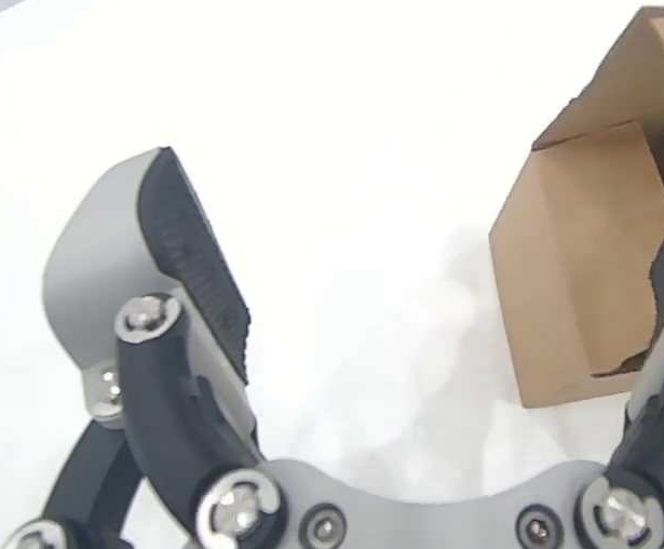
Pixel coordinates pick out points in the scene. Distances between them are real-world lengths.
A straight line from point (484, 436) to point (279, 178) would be 0.151 m long.
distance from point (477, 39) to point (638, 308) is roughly 0.220 m
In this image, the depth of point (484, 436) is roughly 0.216 m.
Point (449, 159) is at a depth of 0.264 m.
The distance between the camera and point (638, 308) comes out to 0.140 m.
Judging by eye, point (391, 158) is 0.266 m from the camera.
